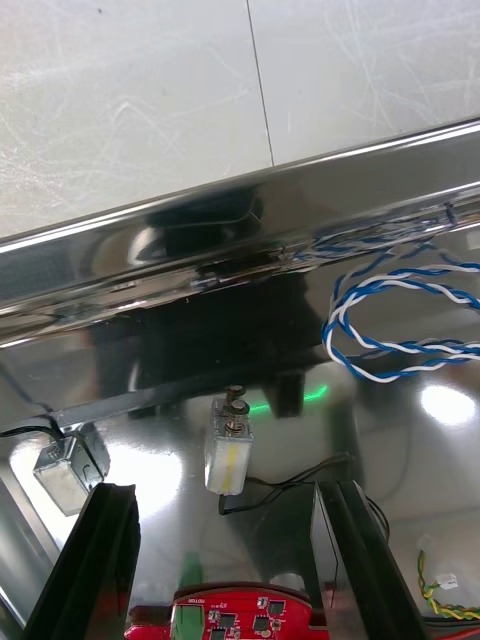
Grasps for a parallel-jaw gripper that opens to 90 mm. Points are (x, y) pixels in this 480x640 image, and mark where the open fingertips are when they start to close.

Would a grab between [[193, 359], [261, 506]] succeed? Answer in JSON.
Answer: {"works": true}

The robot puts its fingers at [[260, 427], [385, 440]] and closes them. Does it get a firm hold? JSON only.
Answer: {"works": false, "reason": "finger_hits_object"}

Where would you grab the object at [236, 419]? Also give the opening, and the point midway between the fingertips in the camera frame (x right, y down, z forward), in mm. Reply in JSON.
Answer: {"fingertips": [[171, 438], [282, 442]], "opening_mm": 34, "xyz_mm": [-1, 39, 119]}

